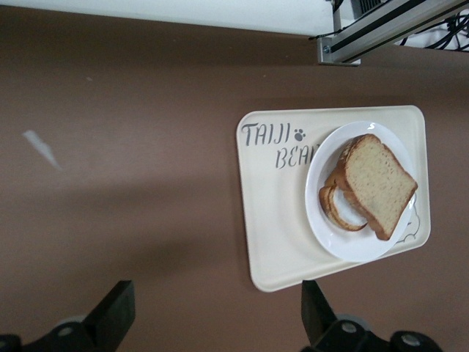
### How far does the TCP still need to travel forward to reach the level of the round white plate near (352, 246)?
31.3 centimeters.

### What is the distance that the fingertips are from the tray near (279, 141)?
30.1 centimeters.

### quick check: the round white plate near (352, 246) left or right of the tool tip
Right.

